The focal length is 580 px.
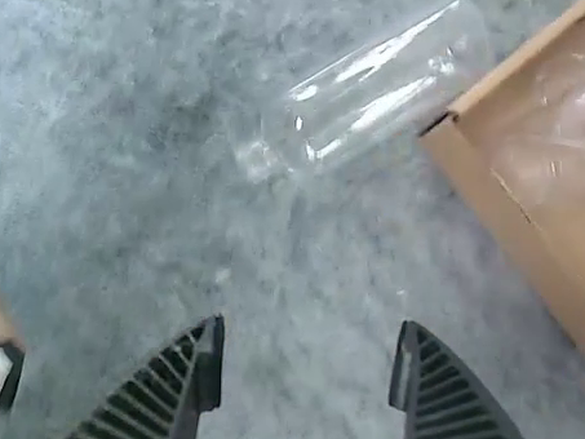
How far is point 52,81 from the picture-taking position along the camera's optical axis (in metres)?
0.27

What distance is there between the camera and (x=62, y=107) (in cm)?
27.0

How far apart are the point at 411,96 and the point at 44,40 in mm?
173

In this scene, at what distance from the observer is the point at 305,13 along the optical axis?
0.28 meters

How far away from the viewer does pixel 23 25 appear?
0.912ft

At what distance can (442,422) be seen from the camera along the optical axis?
0.10m

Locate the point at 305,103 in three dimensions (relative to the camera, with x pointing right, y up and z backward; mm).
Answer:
(6, 53, -270)

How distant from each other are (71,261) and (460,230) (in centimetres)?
17.7

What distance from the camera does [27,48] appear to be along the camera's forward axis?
0.909ft

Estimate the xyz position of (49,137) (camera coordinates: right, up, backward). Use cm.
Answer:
(-11.1, 3.8, -26.8)

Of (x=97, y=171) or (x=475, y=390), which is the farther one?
(x=97, y=171)

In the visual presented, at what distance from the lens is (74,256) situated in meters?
0.26

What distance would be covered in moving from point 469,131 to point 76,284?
0.19m

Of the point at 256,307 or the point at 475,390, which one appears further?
the point at 256,307

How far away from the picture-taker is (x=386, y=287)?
26.3 cm

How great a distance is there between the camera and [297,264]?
0.26 metres

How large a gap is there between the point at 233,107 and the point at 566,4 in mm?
164

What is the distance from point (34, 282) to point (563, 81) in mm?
258

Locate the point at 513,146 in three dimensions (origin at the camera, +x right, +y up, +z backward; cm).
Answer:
(10.1, 3.3, -27.0)

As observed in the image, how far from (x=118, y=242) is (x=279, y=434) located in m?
0.11

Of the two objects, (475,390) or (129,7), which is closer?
(475,390)
